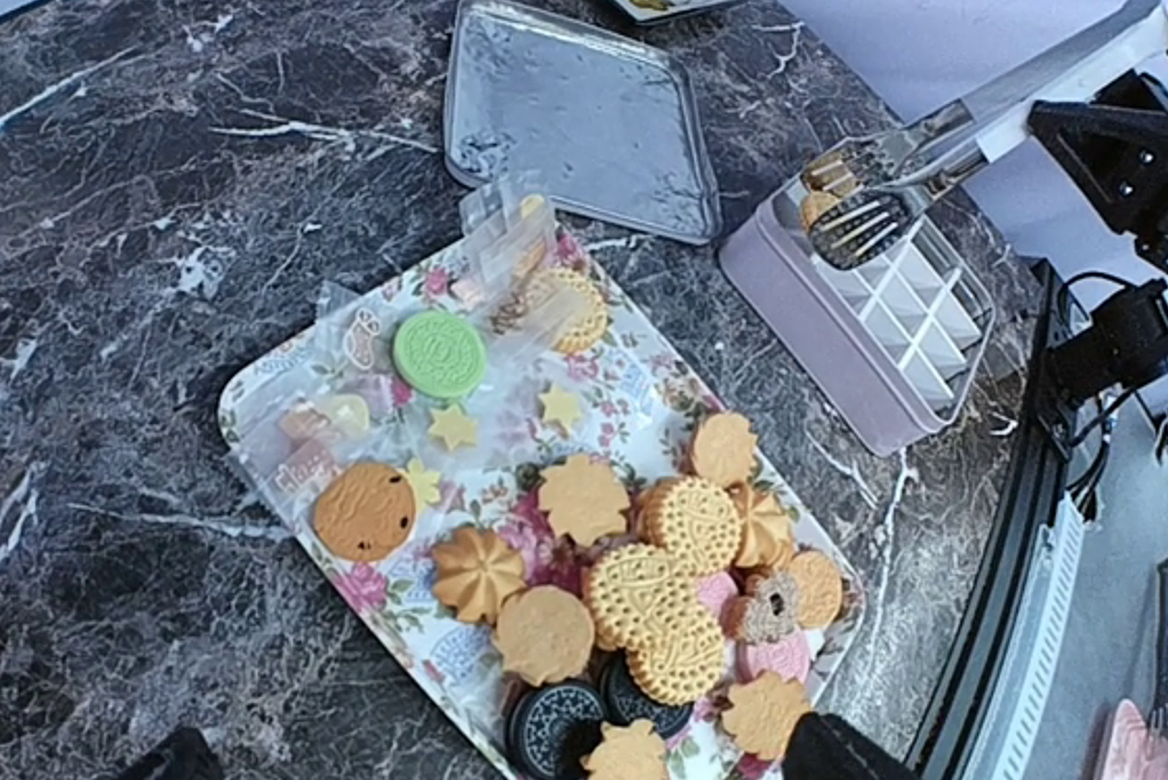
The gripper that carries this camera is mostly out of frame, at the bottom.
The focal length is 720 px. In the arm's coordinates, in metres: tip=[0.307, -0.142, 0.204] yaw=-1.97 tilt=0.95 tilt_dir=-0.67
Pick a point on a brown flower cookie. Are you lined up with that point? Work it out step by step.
Brown flower cookie: at (481, 570)
Going straight down, the gripper lands at: (336, 744)
Error right in the image ≈ 0.054 m
Error up in the image ≈ 0.073 m
Image right, in the arm's axes = (cos(yaw), sin(yaw)) = (cos(-1.97), sin(-1.97)) = (-0.389, -0.921)
Image up, in the arm's axes = (-sin(yaw), cos(yaw)) = (0.921, -0.389)
Move = error right × image right + error up × image up = 0.054 × (-0.389, -0.921) + 0.073 × (0.921, -0.389) = (0.046, -0.078) m
Goal = tip + move = (0.307, -0.142) + (0.046, -0.078) = (0.353, -0.220) m
Distance to move = √(0.046² + (-0.078)²) = 0.091 m
Lined up (within 0.02 m)? 0.091 ≥ 0.02, so no
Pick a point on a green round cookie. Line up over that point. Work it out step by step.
Green round cookie: at (439, 356)
Going straight down, the gripper lands at: (336, 744)
Error right in the image ≈ 0.034 m
Error up in the image ≈ 0.171 m
Image right, in the arm's axes = (cos(yaw), sin(yaw)) = (cos(-1.97), sin(-1.97)) = (-0.389, -0.921)
Image up, in the arm's axes = (-sin(yaw), cos(yaw)) = (0.921, -0.389)
Move = error right × image right + error up × image up = 0.034 × (-0.389, -0.921) + 0.171 × (0.921, -0.389) = (0.144, -0.098) m
Goal = tip + move = (0.307, -0.142) + (0.144, -0.098) = (0.451, -0.240) m
Distance to move = √(0.144² + (-0.098)²) = 0.174 m
Lined up to begin with (within 0.02 m)? 0.174 ≥ 0.02, so no
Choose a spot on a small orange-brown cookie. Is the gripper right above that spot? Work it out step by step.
Small orange-brown cookie: at (366, 508)
Going straight down, the gripper lands at: (336, 744)
Error right in the image ≈ 0.006 m
Error up in the image ≈ 0.095 m
Image right, in the arm's axes = (cos(yaw), sin(yaw)) = (cos(-1.97), sin(-1.97)) = (-0.389, -0.921)
Image up, in the arm's axes = (-sin(yaw), cos(yaw)) = (0.921, -0.389)
Move = error right × image right + error up × image up = 0.006 × (-0.389, -0.921) + 0.095 × (0.921, -0.389) = (0.085, -0.042) m
Goal = tip + move = (0.307, -0.142) + (0.085, -0.042) = (0.392, -0.184) m
Distance to move = √(0.085² + (-0.042)²) = 0.095 m
Lined up (within 0.02 m)? 0.095 ≥ 0.02, so no
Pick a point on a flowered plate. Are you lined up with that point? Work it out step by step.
Flowered plate: at (643, 398)
Going straight down, the gripper lands at: (336, 744)
Error right in the image ≈ 0.147 m
Error up in the image ≈ 0.172 m
Image right, in the arm's axes = (cos(yaw), sin(yaw)) = (cos(-1.97), sin(-1.97)) = (-0.389, -0.921)
Image up, in the arm's axes = (-sin(yaw), cos(yaw)) = (0.921, -0.389)
Move = error right × image right + error up × image up = 0.147 × (-0.389, -0.921) + 0.172 × (0.921, -0.389) = (0.101, -0.202) m
Goal = tip + move = (0.307, -0.142) + (0.101, -0.202) = (0.408, -0.344) m
Distance to move = √(0.101² + (-0.202)²) = 0.226 m
Lined up (within 0.02 m)? 0.226 ≥ 0.02, so no
